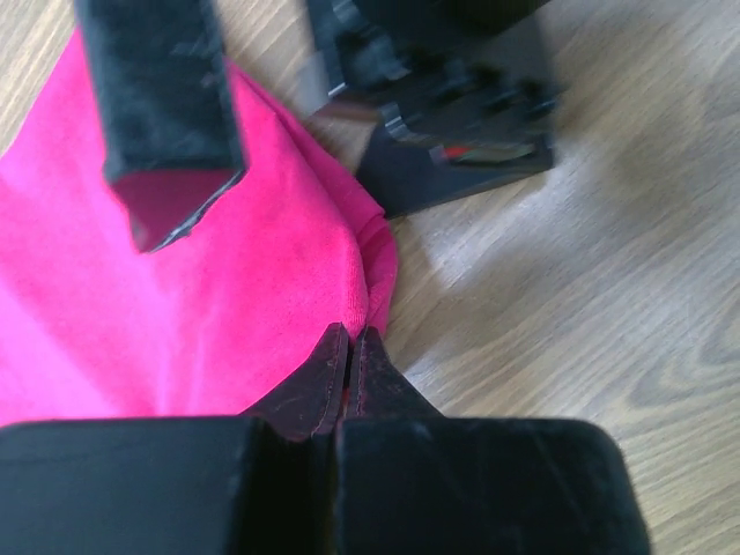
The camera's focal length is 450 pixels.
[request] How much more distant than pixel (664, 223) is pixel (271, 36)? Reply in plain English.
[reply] Behind pixel (664, 223), at a greater camera distance, sits pixel (271, 36), by 3.7 cm.
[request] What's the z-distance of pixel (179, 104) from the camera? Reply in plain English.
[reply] The distance from the camera to pixel (179, 104) is 8.1 cm.
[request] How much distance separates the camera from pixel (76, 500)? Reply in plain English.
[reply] The estimated depth of pixel (76, 500) from the camera is 3.0 cm.
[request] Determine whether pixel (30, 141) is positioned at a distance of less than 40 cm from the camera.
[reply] Yes.
